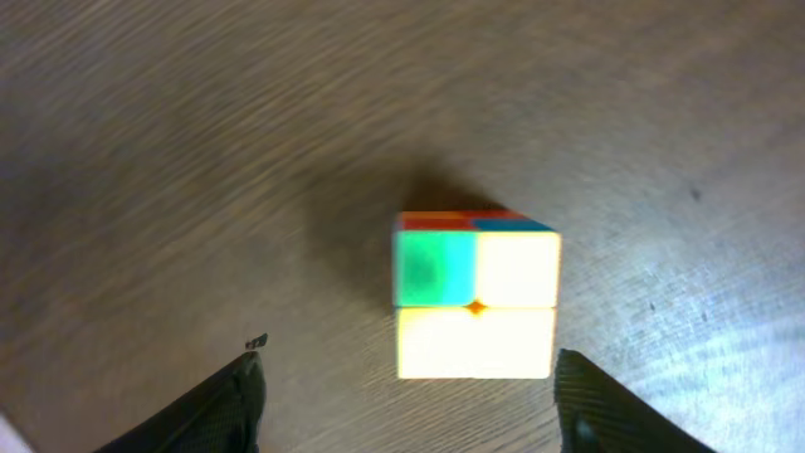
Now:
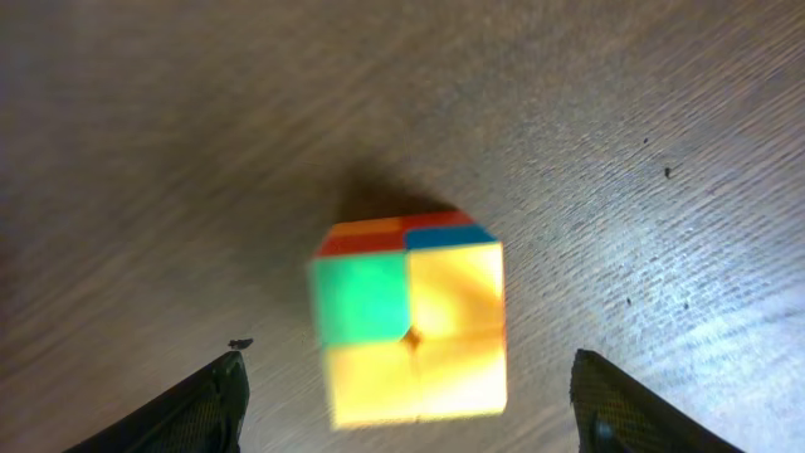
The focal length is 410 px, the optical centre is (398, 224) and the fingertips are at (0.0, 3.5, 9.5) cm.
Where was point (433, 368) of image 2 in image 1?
[491, 334]
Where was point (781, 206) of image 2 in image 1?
[798, 237]
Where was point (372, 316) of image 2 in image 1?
[444, 284]
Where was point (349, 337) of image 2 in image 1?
[420, 301]
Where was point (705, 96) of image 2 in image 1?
[735, 133]
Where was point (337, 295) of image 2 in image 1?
[416, 263]
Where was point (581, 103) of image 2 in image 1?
[626, 129]
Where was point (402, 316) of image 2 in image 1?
[469, 286]
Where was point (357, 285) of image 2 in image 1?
[434, 256]
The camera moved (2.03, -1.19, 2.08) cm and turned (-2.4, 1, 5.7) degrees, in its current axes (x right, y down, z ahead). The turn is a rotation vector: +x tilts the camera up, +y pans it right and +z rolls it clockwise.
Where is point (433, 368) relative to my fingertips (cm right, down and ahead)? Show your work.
Match in image 1: (491, 334)
Lens distortion: small
Corrected for the turn = (491, 334) rotated by (2.4, -1, -5.7) degrees = (492, 306)
Shift in y = 306 - 368 = -62 px
Pixels from centre = 306 - 224 = 82 px
Depth = (focal length · move down - pixels from centre · move ahead) / shift = (410 · (-1.19) - 82 · 2.08) / (-62) = (-487.9 - 170.56) / (-62) = -658.46 / (-62) = 10.6 cm
Right of the camera = (x - centre x) · depth / focal length = (433 - 398) · 10.6 / 410 = 0.9 cm
Down from the camera = (y - centre y) · depth / focal length = (368 - 224) · 10.6 / 410 = 3.7 cm
From the fingertips = (right, down, depth) - fingertips = (0.9, 3.7, 10.6) - (0.0, 3.5, 9.5) = (0.9, 0.2, 1.1) cm
Between the fingers? maybe
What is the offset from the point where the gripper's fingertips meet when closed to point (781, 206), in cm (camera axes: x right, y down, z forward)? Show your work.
Match in image 1: (798, 237)
Lens distortion: small
Corrected for the turn = (798, 237) rotated by (2.4, -1, -5.7) degrees = (783, 181)
Shift in y = 181 - 206 = -25 px
Pixels from centre = 181 - 224 = -43 px
Depth = (focal length · move down - pixels from centre · move ahead) / shift = (410 · (-1.19) - (-43) · 2.08) / (-25) = (-487.9 - (-89.44)) / (-25) = -398.46 / (-25) = 15.9 cm
Right of the camera ≈ 15.1 cm
Down from the camera ≈ -0.7 cm
From the fingertips = (right, down, depth) - fingertips = (15.1, -0.7, 15.9) - (0.0, 3.5, 9.5) = (15.1, -4.2, 6.4) cm
Between the fingers? no
